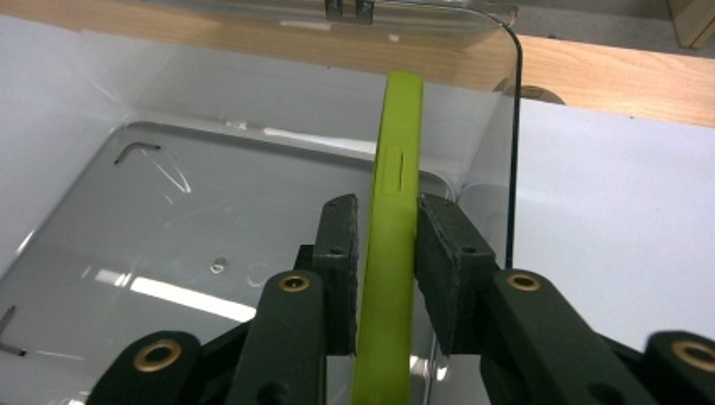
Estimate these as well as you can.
**Determine whether the point at <282, 235> is positioned at a distance of less than 0.13 m from the camera.**
No

**Guess how far the point at <658, 205> is from the lens. Answer in meters. Reply in plain English.**
Looks like 0.196 m.

**Which of the point at <134, 198> and the point at <464, 302> is the camera farther from? Reply in plain English.**
The point at <134, 198> lies farther out.

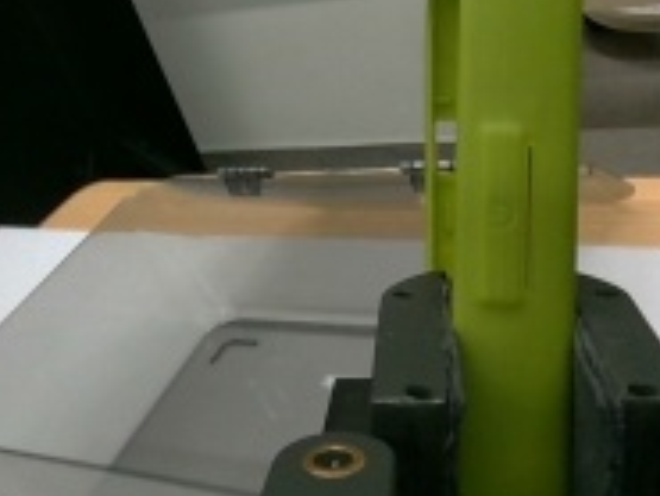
**Determine whether the point at <622, 44> is positioned at a distance of less than 1.1 m from the camera.**
No

**Guess how far the point at <133, 444> is from the lens. Answer in meters. Reply in plain English.**
Looks like 0.416 m.

